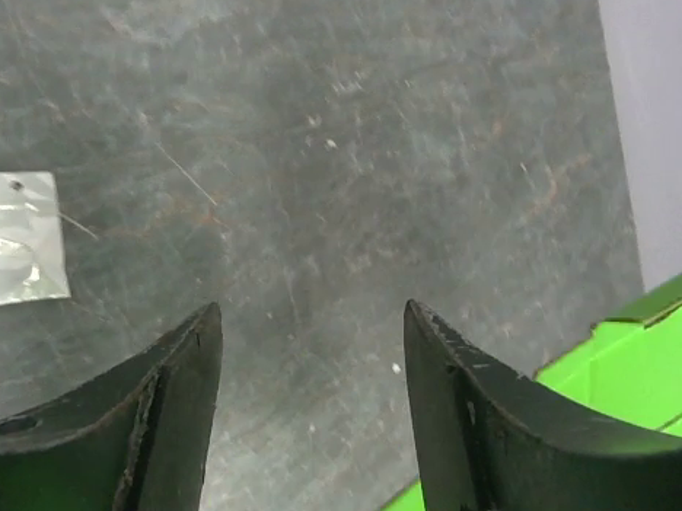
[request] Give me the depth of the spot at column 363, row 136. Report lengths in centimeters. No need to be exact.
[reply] Approximately 51 cm.
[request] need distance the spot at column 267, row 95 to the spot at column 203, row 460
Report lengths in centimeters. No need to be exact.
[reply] Just about 37 cm.
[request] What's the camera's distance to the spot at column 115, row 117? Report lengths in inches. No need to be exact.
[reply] It's about 15 in away.
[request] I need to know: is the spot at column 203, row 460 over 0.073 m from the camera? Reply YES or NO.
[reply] YES
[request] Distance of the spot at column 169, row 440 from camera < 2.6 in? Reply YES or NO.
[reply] NO
